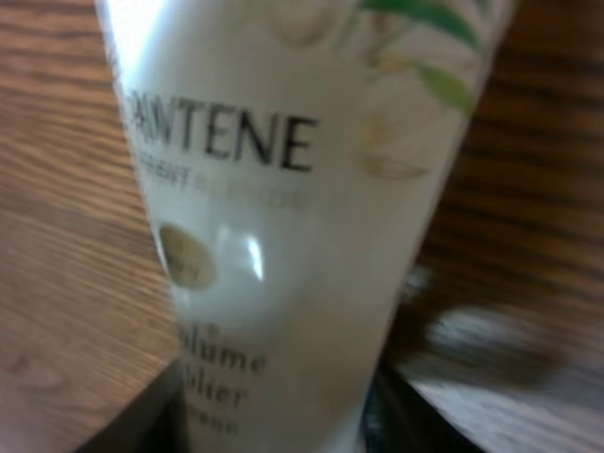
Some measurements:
Looking through the camera, the spot at pixel (307, 128) is about five centimetres away.
Of the spot at pixel (530, 300) and the cream Pantene tube at (283, 189), the lower depth value goes to the cream Pantene tube at (283, 189).
Seen from the camera, the spot at pixel (89, 240) lies at a depth of thirteen centimetres.
Taking depth into account, the spot at pixel (530, 300) and the spot at pixel (89, 240) are twelve centimetres apart.
The actual distance between the cream Pantene tube at (283, 189) and the spot at pixel (296, 249) is close to one centimetre.
The range from the camera to the spot at pixel (296, 249) is six centimetres.
From the look of it, the spot at pixel (448, 423) is six centimetres from the camera.
The spot at pixel (11, 240) sits fifteen centimetres from the camera.
